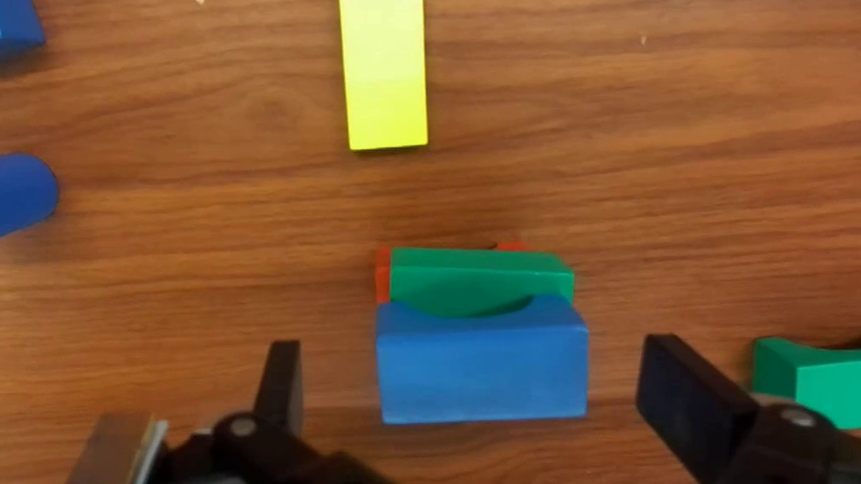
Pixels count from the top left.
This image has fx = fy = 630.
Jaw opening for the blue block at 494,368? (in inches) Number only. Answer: 1.2
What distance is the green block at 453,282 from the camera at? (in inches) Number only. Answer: 8.1
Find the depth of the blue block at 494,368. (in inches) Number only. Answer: 7.1
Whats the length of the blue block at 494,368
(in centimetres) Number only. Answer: 6.0
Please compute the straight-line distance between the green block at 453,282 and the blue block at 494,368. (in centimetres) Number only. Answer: 3.6
